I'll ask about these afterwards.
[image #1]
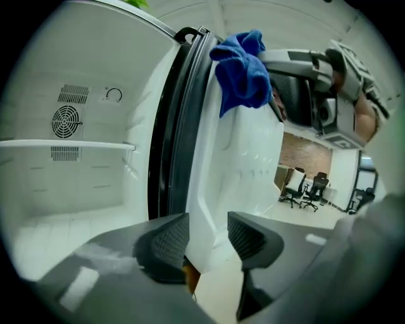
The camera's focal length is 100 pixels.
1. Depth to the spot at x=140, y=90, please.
0.14 metres.
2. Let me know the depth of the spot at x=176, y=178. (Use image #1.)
0.11 metres.
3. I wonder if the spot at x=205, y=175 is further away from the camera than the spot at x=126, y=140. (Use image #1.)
No.
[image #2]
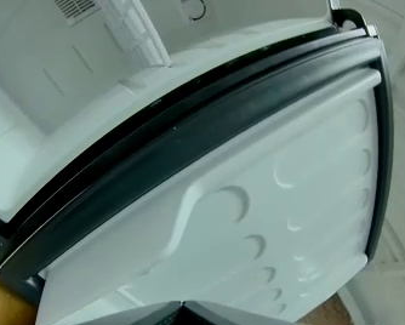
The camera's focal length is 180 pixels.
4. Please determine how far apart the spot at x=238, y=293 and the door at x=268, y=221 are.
0.10 metres.
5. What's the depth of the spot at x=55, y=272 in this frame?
0.10 metres.
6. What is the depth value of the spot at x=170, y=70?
0.17 metres.
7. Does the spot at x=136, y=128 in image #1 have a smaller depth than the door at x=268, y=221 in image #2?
Yes.
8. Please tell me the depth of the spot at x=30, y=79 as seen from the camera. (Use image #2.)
0.23 metres.
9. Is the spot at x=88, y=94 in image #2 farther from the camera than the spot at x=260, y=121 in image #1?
Yes.
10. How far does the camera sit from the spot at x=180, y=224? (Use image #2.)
0.09 metres.
